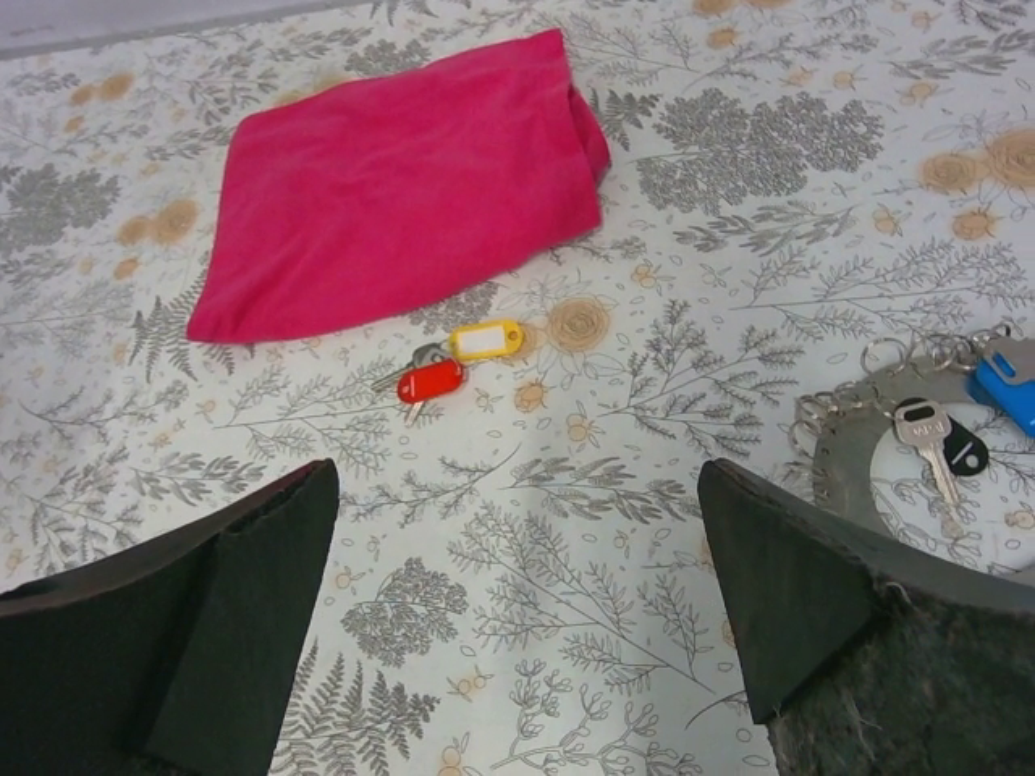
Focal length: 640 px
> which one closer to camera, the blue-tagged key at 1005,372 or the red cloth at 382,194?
It's the blue-tagged key.
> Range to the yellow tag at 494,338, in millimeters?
402 millimeters.
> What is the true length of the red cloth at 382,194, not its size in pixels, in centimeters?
Somewhere around 30.1 centimeters.
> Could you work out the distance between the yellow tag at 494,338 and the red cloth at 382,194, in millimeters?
Close to 146 millimeters.
